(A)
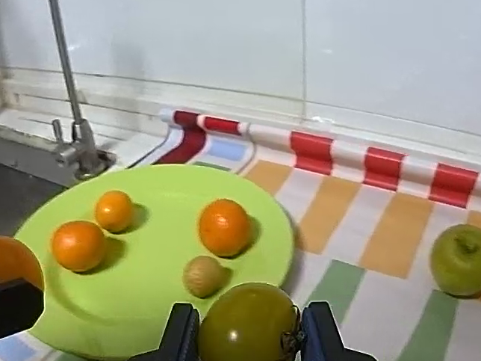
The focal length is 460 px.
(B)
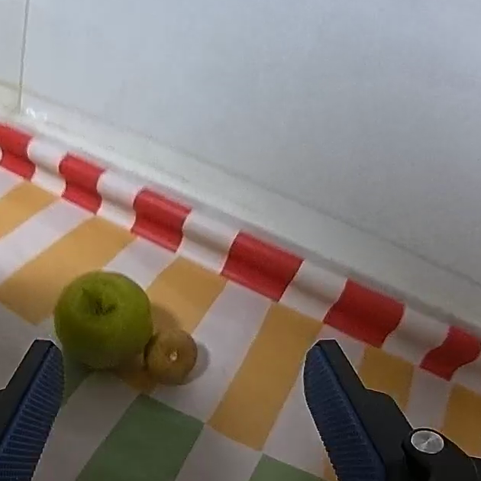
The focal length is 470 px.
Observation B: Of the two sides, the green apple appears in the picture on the left.
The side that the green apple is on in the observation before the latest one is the right.
